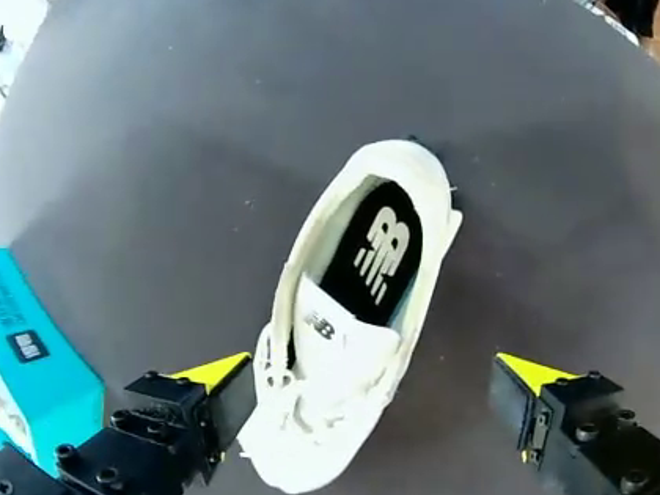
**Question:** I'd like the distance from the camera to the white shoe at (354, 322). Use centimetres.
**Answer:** About 15 centimetres.

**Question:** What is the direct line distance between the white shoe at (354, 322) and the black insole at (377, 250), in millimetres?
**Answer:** About 75 millimetres.

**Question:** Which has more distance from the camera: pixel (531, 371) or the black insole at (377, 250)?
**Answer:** The black insole at (377, 250).

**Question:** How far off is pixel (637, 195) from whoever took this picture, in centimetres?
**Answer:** About 20 centimetres.

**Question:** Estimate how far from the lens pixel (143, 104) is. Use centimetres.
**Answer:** About 31 centimetres.

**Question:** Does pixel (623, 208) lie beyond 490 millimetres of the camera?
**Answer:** No.

